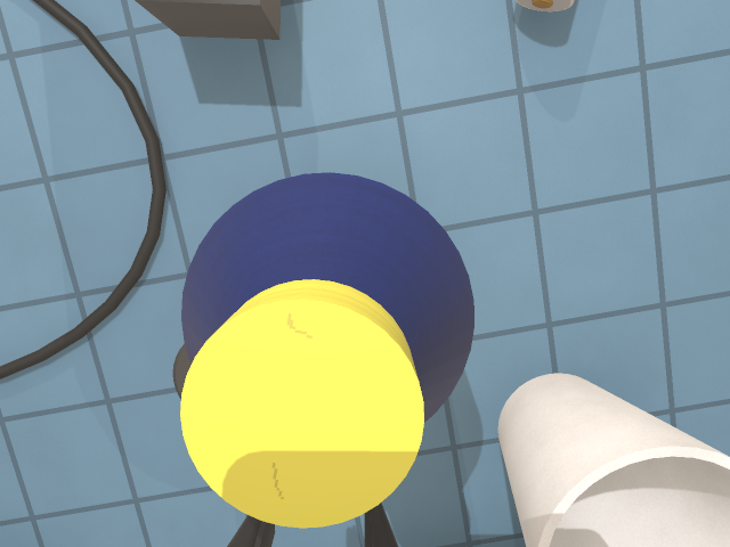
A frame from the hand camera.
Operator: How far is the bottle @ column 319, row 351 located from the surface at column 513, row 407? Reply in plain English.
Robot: About 16.8 cm.
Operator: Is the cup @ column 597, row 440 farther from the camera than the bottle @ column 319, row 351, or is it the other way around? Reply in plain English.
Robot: It's the cup.
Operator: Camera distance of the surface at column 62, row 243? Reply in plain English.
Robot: The depth is 21.0 cm.
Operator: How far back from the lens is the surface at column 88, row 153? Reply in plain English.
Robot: Approximately 20.4 cm.
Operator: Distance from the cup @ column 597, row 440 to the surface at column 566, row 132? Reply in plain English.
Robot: Roughly 11.7 cm in a straight line.
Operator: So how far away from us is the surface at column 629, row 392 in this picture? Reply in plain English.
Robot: That's 22.1 cm.
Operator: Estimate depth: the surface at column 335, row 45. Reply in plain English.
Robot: Depth: 19.7 cm.
